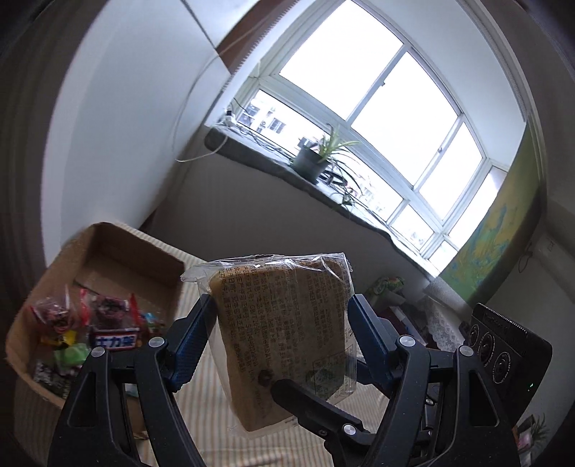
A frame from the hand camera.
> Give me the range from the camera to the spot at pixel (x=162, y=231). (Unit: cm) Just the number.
82.0
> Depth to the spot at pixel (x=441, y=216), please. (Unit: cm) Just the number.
190.6
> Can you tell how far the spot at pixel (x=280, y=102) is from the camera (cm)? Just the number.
129.4
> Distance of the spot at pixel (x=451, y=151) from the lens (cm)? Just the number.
153.8
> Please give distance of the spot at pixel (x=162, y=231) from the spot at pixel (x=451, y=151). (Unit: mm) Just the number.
2370
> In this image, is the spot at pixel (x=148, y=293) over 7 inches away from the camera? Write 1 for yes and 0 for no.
1
